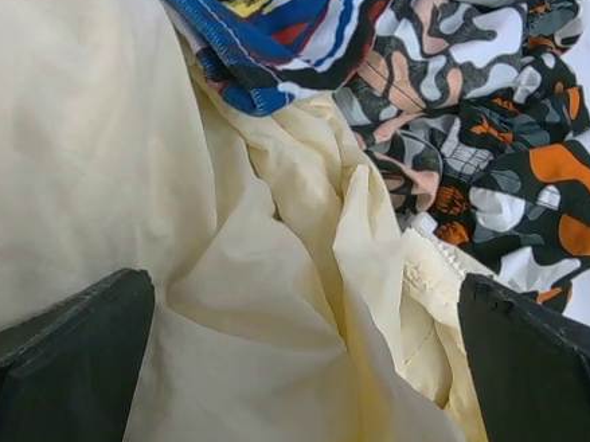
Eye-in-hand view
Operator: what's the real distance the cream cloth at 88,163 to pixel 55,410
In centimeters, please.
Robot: 5.7 cm.
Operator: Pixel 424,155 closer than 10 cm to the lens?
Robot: No.
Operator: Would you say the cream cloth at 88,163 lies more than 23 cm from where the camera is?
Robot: No.
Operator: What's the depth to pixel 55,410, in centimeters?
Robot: 9.4 cm.
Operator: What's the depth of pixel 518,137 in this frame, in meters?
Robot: 0.255 m.
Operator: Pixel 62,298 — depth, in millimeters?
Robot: 124 mm.
